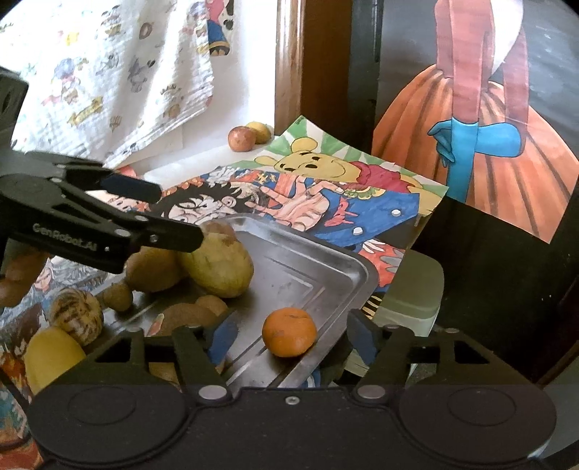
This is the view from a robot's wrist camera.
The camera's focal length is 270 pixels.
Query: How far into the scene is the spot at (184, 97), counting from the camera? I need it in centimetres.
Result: 45.5
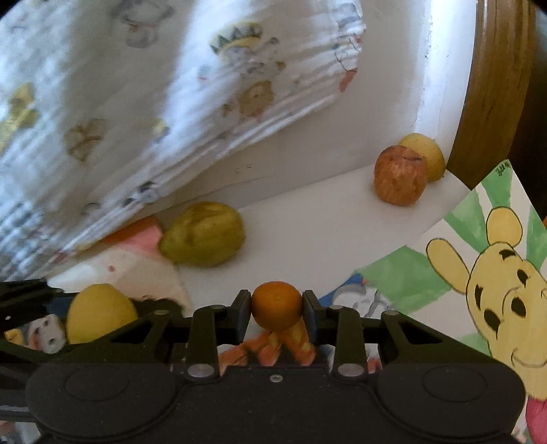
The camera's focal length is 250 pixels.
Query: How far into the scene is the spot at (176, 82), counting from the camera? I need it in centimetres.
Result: 13.9
